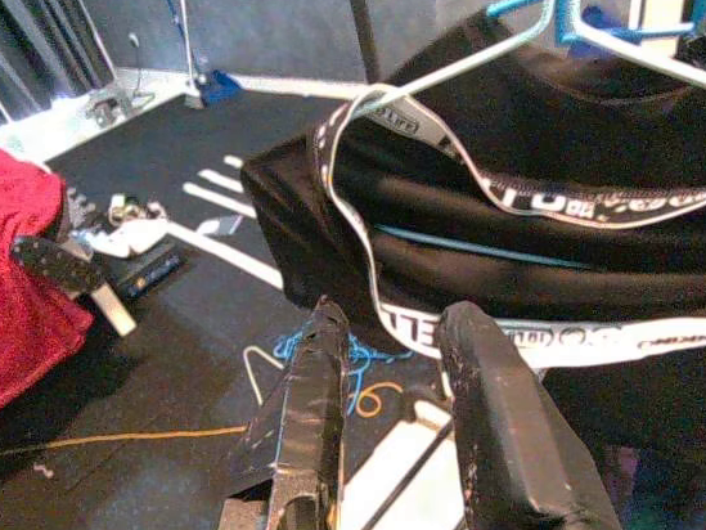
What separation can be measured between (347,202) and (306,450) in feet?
0.75

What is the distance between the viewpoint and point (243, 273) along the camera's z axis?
1.45 metres

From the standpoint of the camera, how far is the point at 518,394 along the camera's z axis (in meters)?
0.07

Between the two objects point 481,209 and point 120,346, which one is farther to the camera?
point 120,346

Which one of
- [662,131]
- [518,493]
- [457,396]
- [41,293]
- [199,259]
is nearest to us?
[518,493]

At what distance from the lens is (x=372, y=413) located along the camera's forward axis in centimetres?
101.6

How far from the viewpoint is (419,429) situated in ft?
3.20

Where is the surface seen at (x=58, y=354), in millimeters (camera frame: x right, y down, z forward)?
(-596, 181, 1031)

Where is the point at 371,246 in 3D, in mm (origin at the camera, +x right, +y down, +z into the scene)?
(10, -10, 297)

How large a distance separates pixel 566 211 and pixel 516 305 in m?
0.06

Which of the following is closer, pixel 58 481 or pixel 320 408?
pixel 320 408

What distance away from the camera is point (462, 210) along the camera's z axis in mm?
283

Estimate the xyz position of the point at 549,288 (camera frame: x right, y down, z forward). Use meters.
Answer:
(0.106, 0.013, 0.284)

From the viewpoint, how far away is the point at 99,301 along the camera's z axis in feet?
4.19

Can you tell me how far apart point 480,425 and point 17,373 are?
3.744ft

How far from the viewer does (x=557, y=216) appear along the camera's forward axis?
0.27m

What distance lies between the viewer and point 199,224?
1.70m

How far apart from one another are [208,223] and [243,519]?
5.605 ft

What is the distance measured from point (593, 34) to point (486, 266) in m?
0.12

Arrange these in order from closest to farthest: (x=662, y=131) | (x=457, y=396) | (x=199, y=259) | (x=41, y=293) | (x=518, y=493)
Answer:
1. (x=518, y=493)
2. (x=457, y=396)
3. (x=662, y=131)
4. (x=41, y=293)
5. (x=199, y=259)

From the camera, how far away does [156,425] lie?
1.09m

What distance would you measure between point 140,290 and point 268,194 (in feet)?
4.16

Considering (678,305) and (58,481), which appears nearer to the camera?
(678,305)
